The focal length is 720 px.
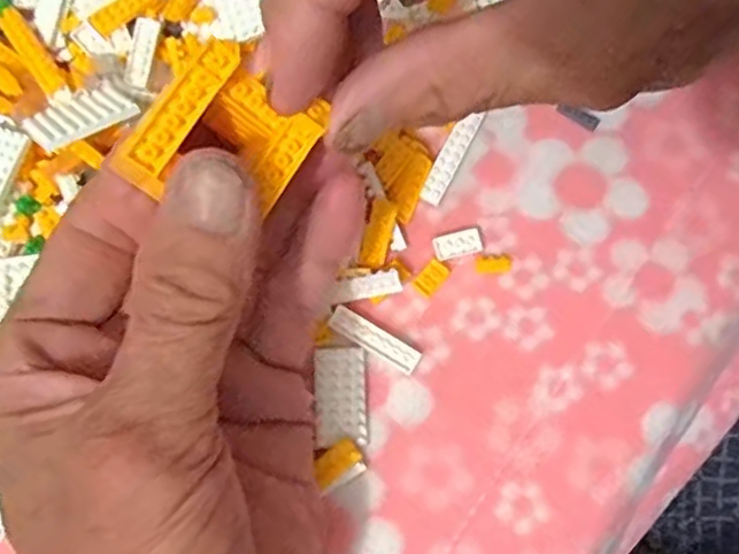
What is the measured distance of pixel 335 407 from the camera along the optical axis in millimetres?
234

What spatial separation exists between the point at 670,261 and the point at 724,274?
2.0 centimetres

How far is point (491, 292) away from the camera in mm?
245

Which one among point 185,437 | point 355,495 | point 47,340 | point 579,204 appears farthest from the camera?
point 579,204

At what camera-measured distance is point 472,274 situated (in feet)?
0.81

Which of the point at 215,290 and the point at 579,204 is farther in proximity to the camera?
the point at 579,204

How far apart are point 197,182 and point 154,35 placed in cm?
13.5

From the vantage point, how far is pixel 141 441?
0.14 metres

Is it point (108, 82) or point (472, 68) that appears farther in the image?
point (108, 82)

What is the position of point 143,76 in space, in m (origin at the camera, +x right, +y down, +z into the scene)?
(-0.080, -0.071, 0.260)

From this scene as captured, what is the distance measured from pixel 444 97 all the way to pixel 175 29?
0.477ft

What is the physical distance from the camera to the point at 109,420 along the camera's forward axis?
142mm

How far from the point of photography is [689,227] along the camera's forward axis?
0.25 meters

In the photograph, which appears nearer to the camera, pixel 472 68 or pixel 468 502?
pixel 472 68

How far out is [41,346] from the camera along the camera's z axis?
0.574 ft

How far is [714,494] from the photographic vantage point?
1.331 feet

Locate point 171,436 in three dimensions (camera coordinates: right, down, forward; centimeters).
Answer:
(-3.9, 3.1, 14.3)

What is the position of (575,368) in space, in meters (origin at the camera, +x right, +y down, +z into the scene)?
(0.069, 0.031, 0.238)

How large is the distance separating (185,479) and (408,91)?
3.66 inches

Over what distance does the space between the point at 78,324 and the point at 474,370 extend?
0.12 meters

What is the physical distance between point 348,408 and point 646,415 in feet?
0.32

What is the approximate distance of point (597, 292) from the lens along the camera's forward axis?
24.5 centimetres

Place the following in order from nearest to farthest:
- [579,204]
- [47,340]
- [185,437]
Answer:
[185,437], [47,340], [579,204]
